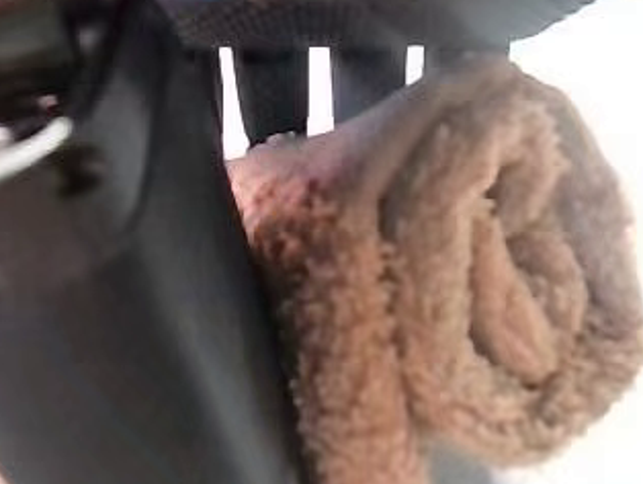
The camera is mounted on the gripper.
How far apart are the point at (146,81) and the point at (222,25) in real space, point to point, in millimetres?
16 mm
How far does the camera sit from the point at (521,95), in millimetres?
79 mm
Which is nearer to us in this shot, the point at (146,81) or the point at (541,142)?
the point at (146,81)
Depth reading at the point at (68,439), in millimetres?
70 mm
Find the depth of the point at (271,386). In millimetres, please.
81 mm
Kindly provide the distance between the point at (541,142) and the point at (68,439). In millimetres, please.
68 mm
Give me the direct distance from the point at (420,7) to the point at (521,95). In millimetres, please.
21 mm
